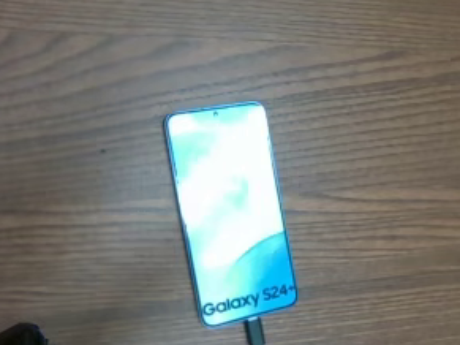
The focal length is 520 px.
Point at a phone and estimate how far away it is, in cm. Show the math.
Pixel: (220, 136)
Endpoints: (213, 108), (249, 317)
Span in the image = sqrt((249 - 213)^2 + (317 - 108)^2) = 212 px
Real span ≈ 15.6 cm
Depth = focal length * real span / span in the image = 520 * 15.6 / 212 = 38.3 cm
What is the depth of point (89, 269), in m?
0.352
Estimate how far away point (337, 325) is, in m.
0.411
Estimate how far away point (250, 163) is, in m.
0.387
